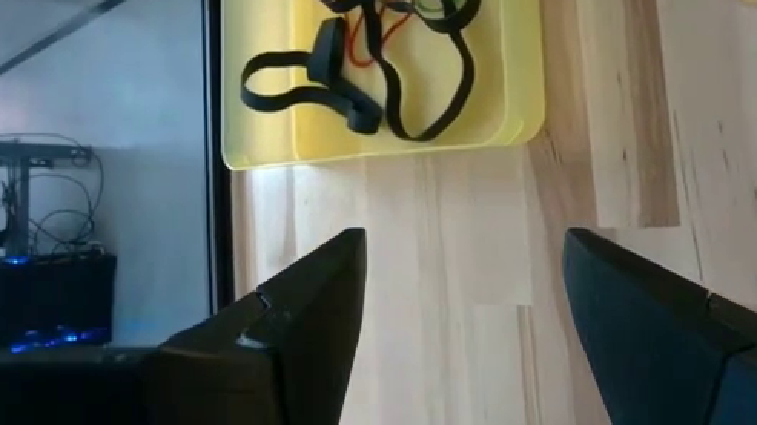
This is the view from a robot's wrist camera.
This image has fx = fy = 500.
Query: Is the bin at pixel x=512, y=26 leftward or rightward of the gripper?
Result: Right.
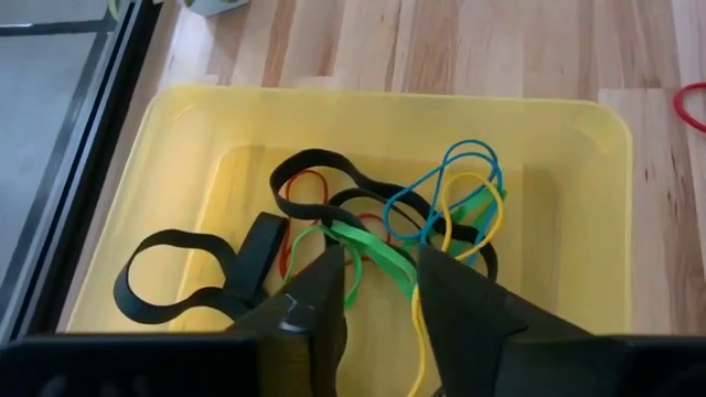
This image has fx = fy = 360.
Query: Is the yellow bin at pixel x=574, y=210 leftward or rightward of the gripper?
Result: Right.
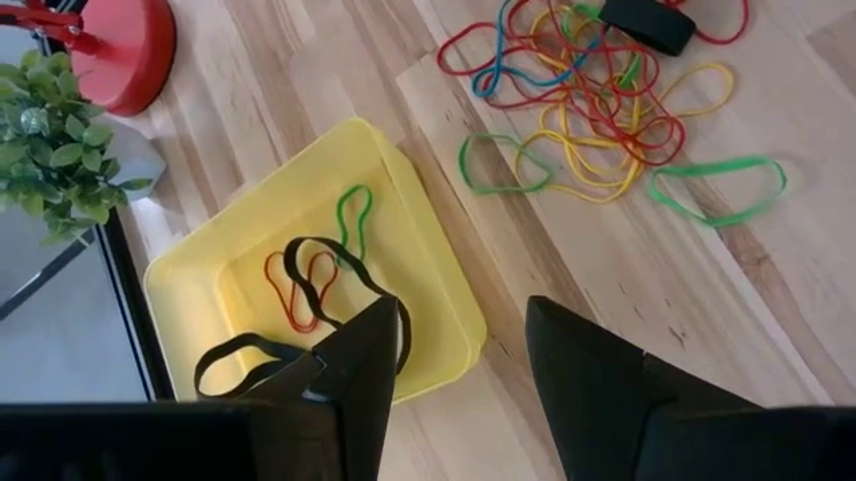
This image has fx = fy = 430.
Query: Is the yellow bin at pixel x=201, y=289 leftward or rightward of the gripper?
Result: Left.
